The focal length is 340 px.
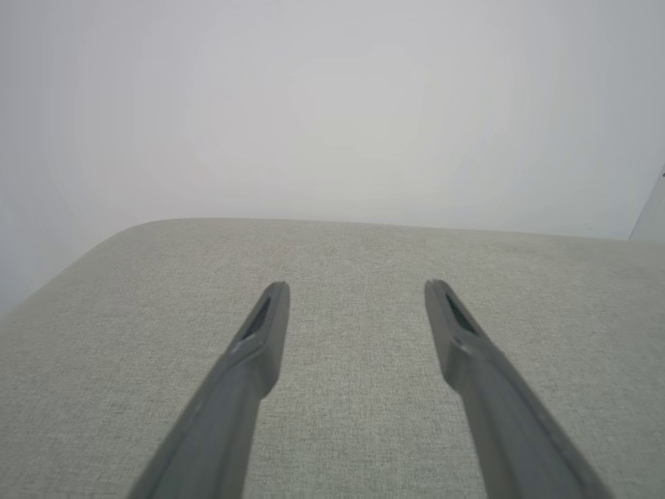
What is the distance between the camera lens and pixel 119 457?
0.715ft

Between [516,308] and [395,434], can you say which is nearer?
[395,434]

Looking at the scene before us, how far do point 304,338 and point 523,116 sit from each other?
0.61m

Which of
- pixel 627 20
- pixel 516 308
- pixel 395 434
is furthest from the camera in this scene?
pixel 627 20

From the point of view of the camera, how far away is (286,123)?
64.2 cm

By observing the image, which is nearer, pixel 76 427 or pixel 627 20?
pixel 76 427

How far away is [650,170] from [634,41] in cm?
27.3

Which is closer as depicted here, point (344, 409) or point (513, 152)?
point (344, 409)

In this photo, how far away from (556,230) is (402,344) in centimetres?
64.0

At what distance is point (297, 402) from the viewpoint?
0.803 feet

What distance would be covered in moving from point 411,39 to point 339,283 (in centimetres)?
45.8

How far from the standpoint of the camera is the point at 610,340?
0.954ft

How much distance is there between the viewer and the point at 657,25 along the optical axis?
53.0 centimetres

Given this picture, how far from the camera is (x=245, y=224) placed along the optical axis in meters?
0.53

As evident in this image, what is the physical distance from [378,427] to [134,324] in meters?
0.24

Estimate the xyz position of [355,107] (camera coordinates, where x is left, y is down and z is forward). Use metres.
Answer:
(-0.043, -0.264, 0.622)

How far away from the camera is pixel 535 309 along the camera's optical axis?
12.92 inches

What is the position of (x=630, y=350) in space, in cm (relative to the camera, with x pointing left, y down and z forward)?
(-26.7, 9.2, 28.1)

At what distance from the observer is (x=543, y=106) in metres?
0.61

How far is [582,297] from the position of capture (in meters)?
0.35

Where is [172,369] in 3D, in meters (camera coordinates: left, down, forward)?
(0.124, 0.093, 0.274)

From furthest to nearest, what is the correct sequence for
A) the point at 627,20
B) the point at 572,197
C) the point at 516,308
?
the point at 572,197 → the point at 627,20 → the point at 516,308

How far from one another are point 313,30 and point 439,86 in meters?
0.24
